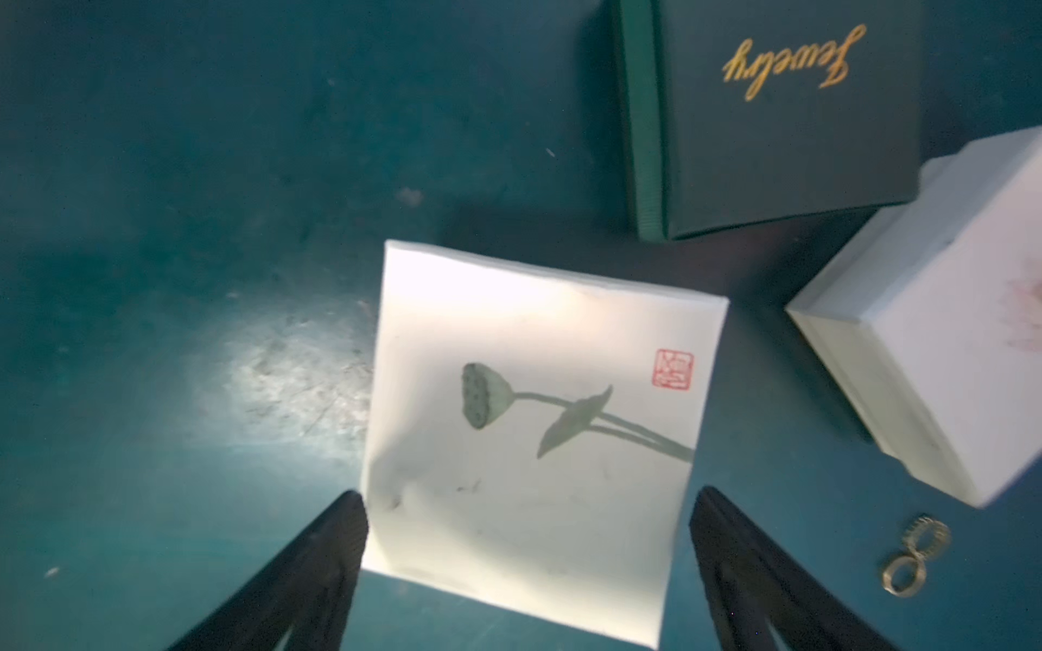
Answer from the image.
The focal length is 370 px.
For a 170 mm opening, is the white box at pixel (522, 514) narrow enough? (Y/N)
Y

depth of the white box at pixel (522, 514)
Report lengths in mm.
97

